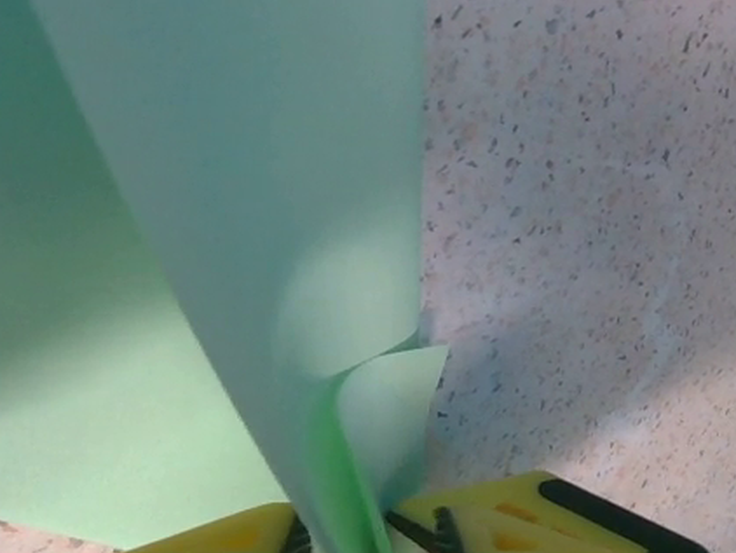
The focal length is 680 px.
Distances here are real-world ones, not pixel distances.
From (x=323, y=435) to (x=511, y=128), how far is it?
0.267 feet

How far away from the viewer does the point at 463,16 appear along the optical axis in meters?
0.137

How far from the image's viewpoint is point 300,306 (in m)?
0.135

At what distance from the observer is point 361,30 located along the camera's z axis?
0.405 feet

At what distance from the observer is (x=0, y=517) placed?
0.109 metres

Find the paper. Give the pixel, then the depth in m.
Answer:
[157, 129], 0.108 m

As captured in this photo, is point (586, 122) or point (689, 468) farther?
point (689, 468)

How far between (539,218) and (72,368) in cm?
11.7

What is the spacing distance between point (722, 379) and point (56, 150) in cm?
29.1

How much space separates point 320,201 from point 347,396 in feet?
0.152

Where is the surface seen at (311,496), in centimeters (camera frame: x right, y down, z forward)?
(-1.2, 4.7, 14.4)

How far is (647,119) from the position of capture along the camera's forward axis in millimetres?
192

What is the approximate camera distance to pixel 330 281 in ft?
0.452

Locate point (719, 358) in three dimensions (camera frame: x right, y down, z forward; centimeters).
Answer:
(14.9, 3.5, 28.6)

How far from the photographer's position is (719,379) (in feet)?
0.966

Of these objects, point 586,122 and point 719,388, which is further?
point 719,388

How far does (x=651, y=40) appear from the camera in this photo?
0.180m

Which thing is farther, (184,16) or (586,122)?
(586,122)
